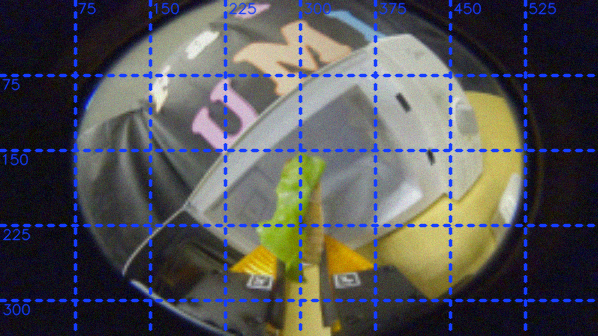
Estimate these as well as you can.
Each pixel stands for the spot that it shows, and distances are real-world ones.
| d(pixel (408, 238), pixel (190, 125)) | 851 millimeters |
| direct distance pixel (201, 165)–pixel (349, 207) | 683 millimeters |
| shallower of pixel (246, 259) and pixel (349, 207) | pixel (246, 259) |
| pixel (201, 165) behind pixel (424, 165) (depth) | 494 millimeters |
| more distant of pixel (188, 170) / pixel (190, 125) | pixel (188, 170) |
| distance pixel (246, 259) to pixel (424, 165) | 200 millimeters |
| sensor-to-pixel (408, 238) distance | 156 millimeters |
